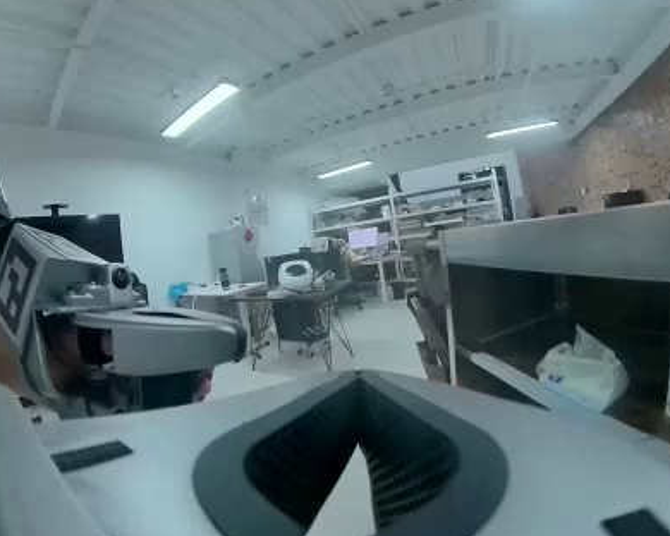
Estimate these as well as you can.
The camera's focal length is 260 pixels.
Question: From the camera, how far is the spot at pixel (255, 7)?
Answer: about 4.1 feet

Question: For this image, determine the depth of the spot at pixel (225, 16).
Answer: about 4.2 feet

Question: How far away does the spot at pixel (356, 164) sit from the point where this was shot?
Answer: about 13.3 feet

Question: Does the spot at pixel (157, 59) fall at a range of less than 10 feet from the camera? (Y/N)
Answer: Y

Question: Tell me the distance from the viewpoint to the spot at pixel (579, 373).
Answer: about 1.1 feet

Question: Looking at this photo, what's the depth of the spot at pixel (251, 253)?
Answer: about 11.7 feet

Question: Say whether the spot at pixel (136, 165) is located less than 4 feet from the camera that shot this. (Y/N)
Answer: N

